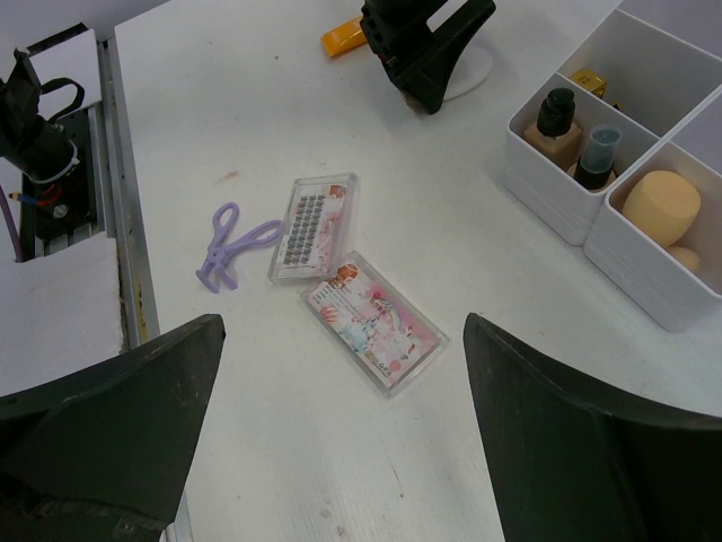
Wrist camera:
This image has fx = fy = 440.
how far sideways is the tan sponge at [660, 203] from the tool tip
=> right by 19.1 cm
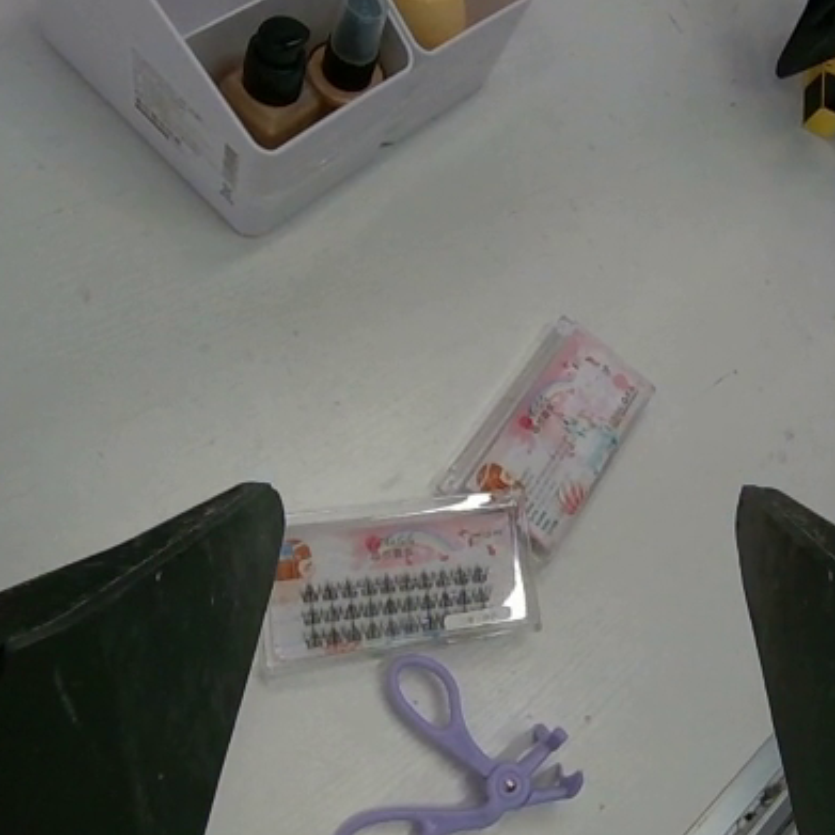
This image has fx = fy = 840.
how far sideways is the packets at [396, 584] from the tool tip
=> left by 5.5 cm
